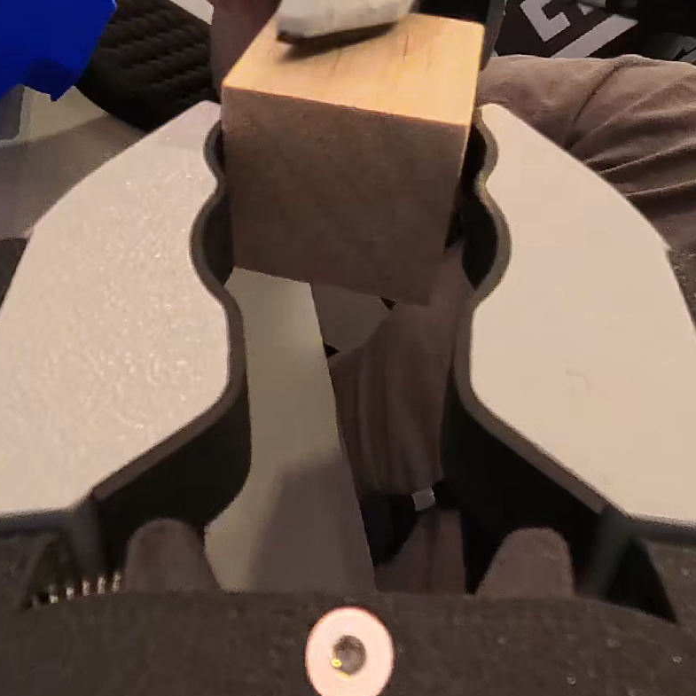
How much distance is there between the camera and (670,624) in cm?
5.9

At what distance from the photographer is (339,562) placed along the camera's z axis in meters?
0.416

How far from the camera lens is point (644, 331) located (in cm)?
8.3

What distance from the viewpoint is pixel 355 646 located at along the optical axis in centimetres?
6.0

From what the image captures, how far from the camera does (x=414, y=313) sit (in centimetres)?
45.6

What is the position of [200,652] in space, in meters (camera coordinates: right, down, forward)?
(-0.010, 0.019, 0.057)

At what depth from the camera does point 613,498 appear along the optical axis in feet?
0.228

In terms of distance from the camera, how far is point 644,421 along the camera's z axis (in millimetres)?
75

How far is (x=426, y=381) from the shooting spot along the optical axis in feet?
1.425

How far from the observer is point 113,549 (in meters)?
0.073
